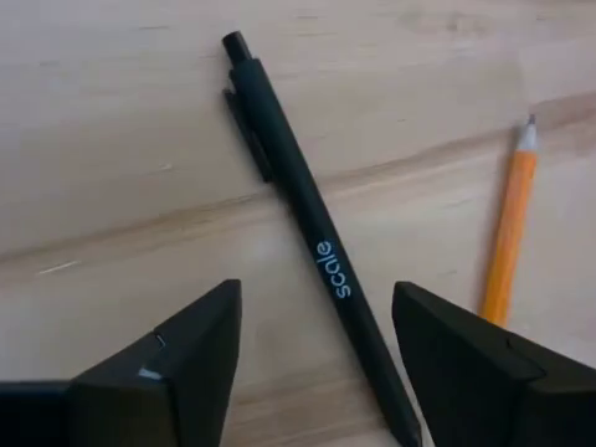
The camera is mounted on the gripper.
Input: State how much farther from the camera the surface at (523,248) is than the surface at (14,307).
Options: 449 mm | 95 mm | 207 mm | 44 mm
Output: 44 mm
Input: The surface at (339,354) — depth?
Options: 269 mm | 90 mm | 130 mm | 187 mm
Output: 130 mm
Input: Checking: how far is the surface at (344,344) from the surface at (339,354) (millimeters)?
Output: 4 mm
